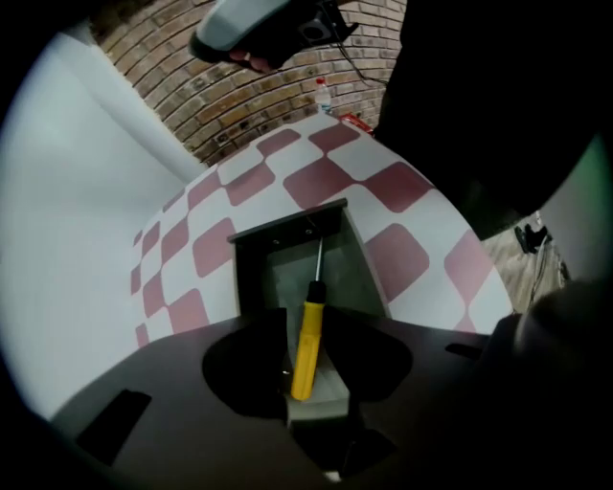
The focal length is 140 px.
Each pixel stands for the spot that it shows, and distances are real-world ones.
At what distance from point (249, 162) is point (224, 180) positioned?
5.6 centimetres

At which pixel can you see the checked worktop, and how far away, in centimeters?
[326, 182], 18.5 centimeters

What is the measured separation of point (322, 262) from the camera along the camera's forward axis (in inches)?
5.66

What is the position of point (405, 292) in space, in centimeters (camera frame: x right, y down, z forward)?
(9.8, 4.9, 12.3)

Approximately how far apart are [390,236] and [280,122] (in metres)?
0.67

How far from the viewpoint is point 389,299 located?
0.409 ft

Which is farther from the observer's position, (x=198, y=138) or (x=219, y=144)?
(x=219, y=144)

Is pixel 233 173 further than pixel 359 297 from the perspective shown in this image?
Yes

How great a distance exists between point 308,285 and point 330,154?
19.6 cm

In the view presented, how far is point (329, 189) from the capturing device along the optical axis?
180mm

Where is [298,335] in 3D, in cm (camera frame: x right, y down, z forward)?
(-0.8, 8.8, 12.4)

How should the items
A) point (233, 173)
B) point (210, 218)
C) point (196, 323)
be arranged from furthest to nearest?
1. point (233, 173)
2. point (210, 218)
3. point (196, 323)

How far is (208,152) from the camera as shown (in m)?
0.47

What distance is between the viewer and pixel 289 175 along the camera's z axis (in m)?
0.20

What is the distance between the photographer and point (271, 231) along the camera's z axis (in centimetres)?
12.1

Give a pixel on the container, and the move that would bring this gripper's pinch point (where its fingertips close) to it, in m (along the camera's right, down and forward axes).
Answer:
[287,222], offset (-0.023, -0.071, 0.007)

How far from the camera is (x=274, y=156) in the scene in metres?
0.22

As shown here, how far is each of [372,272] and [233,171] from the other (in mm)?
271

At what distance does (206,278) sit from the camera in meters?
0.17
